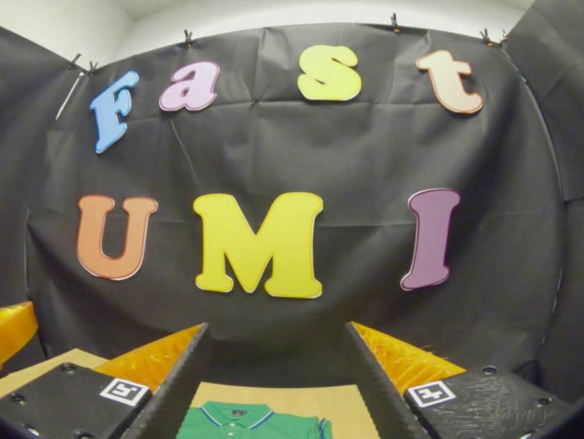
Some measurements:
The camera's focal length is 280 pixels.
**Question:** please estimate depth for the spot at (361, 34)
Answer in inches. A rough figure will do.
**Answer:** Roughly 37 inches.

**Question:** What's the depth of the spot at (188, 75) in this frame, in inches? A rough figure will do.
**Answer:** Roughly 35 inches.

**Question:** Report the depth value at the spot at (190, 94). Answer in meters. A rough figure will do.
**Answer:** Roughly 0.85 meters.

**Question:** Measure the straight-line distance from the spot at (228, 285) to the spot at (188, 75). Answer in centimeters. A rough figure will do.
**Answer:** Roughly 92 centimeters.

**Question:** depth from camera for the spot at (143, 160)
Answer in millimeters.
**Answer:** Roughly 794 millimeters.

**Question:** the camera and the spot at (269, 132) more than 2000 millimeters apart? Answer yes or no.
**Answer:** No.

